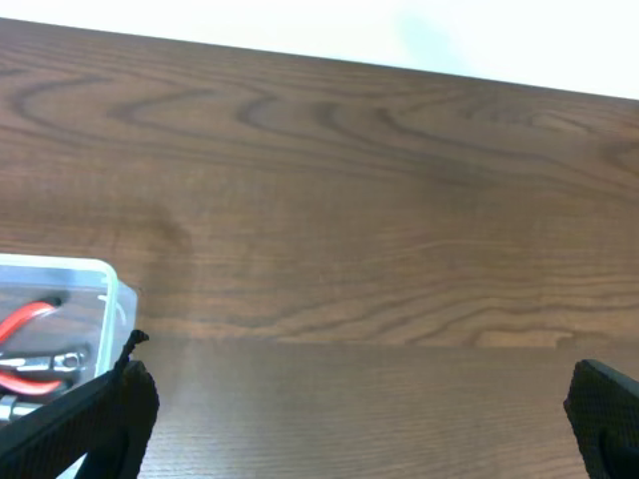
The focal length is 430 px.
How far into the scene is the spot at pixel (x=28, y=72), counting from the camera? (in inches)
~20.2 in
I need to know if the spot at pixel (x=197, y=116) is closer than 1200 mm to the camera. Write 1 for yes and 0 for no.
1
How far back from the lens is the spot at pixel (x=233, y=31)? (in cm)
~52.1 cm
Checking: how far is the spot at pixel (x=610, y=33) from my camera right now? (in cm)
~46.5 cm
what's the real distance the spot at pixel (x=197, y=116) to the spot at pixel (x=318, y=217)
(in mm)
~185 mm
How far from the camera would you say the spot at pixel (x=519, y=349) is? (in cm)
~47.2 cm
